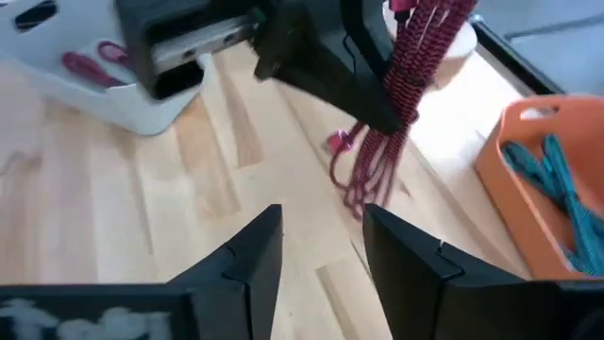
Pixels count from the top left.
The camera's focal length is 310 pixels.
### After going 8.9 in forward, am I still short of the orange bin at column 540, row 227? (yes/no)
no

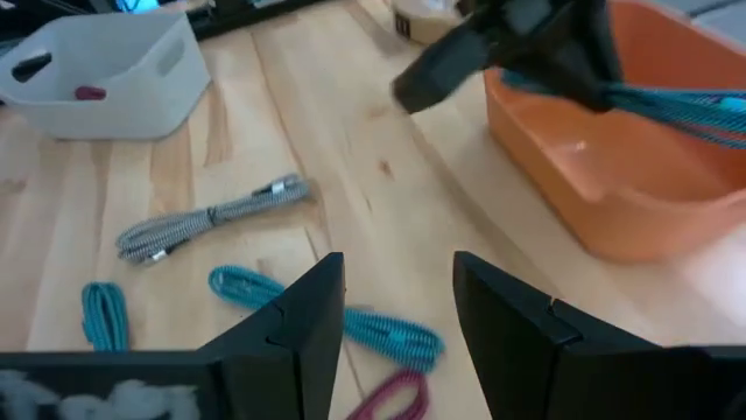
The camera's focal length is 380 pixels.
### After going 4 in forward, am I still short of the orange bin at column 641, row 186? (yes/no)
yes

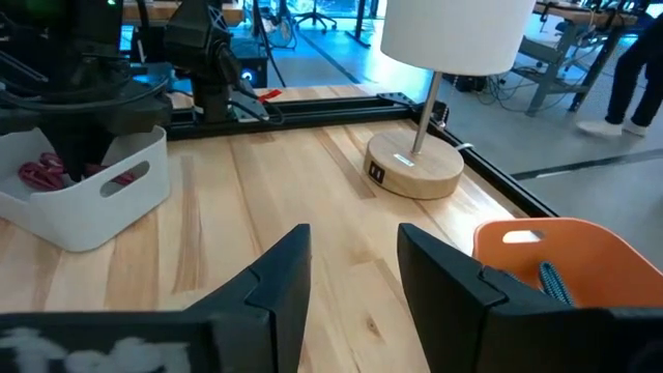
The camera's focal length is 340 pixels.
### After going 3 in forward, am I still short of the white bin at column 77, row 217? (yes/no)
yes

